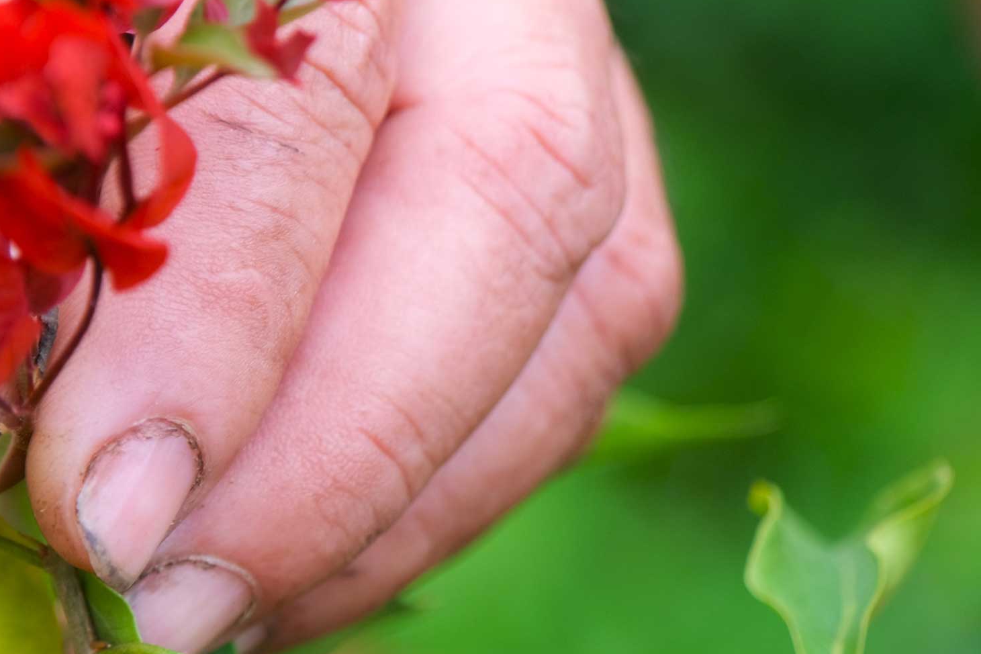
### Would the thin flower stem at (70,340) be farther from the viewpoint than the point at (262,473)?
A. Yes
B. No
B.

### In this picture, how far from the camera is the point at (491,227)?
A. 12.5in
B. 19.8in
A.

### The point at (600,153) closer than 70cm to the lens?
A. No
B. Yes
B.

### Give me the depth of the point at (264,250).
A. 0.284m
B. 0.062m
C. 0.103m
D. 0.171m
A.

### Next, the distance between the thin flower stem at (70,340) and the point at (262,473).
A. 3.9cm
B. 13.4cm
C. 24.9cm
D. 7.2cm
D.

